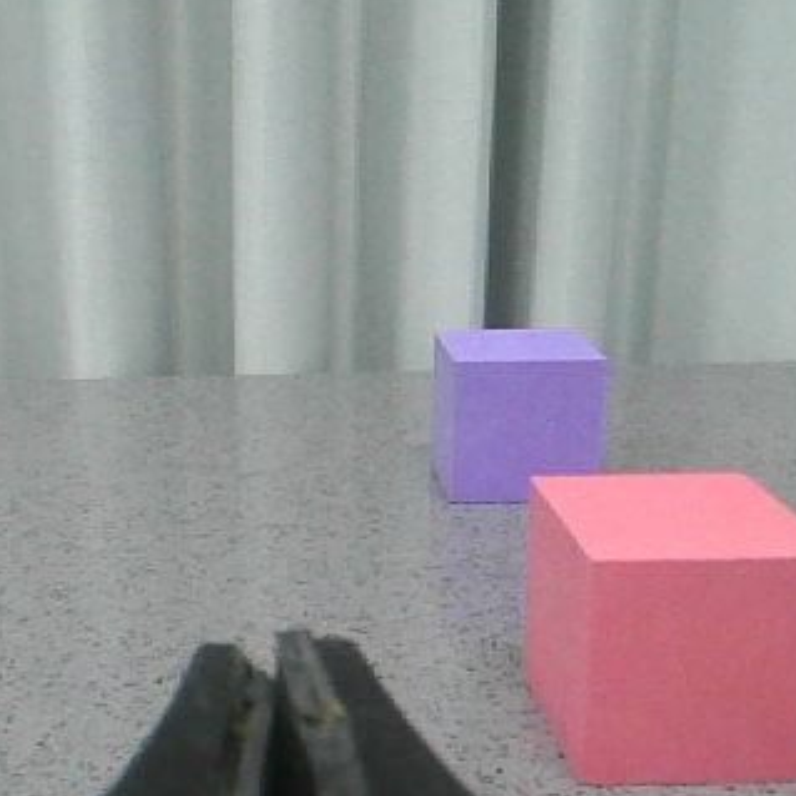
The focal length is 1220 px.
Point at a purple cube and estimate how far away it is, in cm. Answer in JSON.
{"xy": [520, 393], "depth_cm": 48.5}
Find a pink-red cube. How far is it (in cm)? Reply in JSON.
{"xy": [684, 597], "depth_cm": 28.8}
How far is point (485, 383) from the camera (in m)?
0.483
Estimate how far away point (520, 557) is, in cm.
44.0
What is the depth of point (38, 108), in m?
0.674
